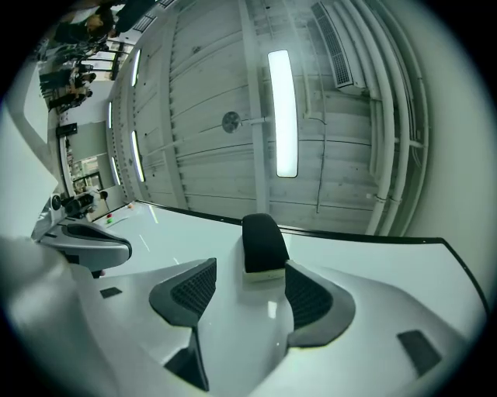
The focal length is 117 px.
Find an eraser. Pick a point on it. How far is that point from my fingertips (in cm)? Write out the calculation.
Where the fingertips would meet: pixel (240, 256), depth ≈ 10.7 cm
Eraser: pixel (262, 240), depth ≈ 14.3 cm
Ahead = object depth - fingertip depth = 14.3 - 10.7 = 3.6 cm
Right of the fingertips ≈ 2.5 cm
Down from the fingertips ≈ -0.3 cm
Distance = sqrt(ahead^2 + right^2 + down^2) = sqrt(3.6^2 + 2.5^2 + (-0.3)^2) = 4.4 cm
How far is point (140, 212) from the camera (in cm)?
35.7
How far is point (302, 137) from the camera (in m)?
1.08
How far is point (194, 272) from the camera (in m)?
0.07
